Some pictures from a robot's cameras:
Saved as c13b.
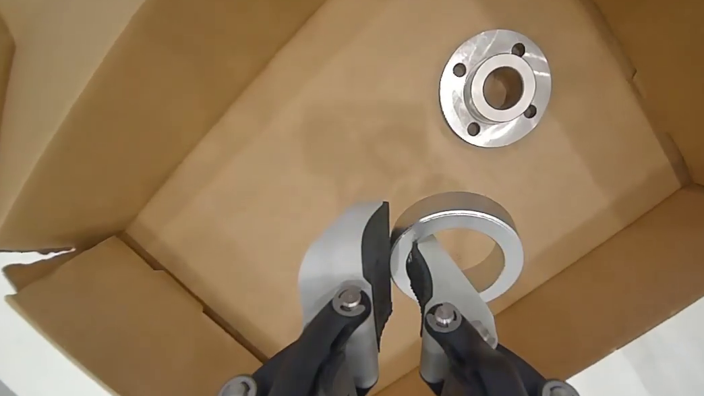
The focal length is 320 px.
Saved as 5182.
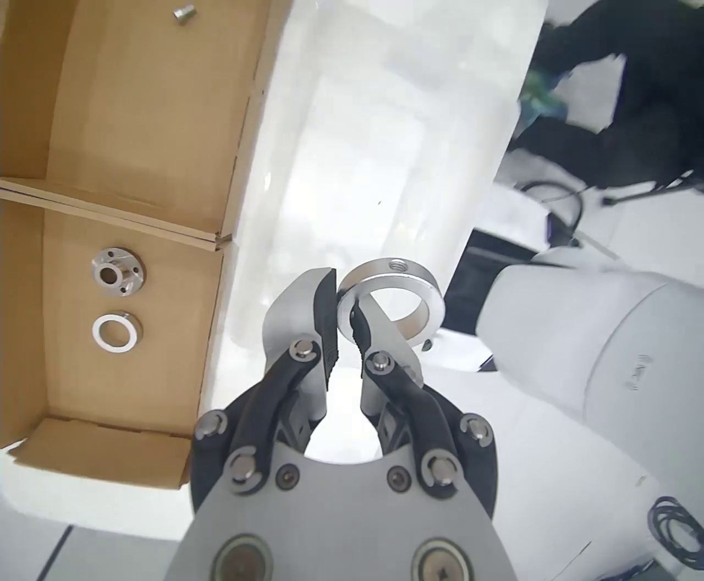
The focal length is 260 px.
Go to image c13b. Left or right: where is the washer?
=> right
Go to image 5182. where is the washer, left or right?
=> left
